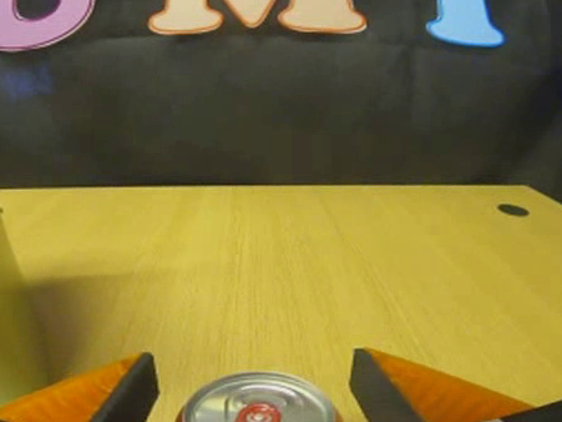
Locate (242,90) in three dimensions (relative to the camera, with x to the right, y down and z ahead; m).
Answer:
(-0.063, -0.230, 0.631)

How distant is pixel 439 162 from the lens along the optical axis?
70.7cm

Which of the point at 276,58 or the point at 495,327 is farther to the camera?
the point at 276,58

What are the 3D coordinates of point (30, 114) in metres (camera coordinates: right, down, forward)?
(-0.475, -0.211, 0.620)

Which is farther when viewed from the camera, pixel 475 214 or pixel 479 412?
pixel 475 214

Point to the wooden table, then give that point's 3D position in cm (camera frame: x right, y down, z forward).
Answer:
[327,280], at (4.8, 8.0, 39.6)

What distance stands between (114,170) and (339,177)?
1.397ft

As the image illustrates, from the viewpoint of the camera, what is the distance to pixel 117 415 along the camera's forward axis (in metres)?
0.100

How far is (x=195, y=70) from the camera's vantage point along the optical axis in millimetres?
608

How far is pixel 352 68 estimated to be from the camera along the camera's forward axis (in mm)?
617

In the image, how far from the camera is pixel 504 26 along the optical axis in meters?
0.558

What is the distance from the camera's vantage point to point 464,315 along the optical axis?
33.7 cm

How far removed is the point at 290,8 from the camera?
1.828 feet

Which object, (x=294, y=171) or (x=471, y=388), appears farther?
(x=294, y=171)

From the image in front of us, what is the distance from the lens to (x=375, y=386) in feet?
0.422

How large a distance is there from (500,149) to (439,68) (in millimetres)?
232

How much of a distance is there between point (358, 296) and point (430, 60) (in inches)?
19.09

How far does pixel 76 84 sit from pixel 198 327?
0.552 m
